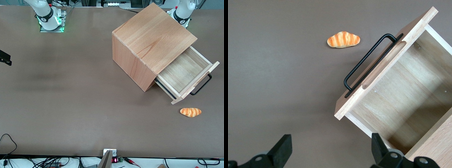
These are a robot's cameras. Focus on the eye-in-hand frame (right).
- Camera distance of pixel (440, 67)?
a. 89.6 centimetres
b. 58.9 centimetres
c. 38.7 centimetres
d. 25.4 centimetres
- c
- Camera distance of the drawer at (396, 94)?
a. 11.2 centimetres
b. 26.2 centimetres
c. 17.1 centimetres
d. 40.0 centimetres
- d
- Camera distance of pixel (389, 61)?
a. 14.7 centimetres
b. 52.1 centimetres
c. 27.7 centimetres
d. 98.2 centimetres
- c
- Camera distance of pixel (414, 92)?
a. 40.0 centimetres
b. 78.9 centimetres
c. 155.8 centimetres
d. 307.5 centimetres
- a
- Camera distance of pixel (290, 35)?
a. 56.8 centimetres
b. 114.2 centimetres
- a
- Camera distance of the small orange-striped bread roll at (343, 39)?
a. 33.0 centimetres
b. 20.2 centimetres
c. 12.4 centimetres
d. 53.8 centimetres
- d
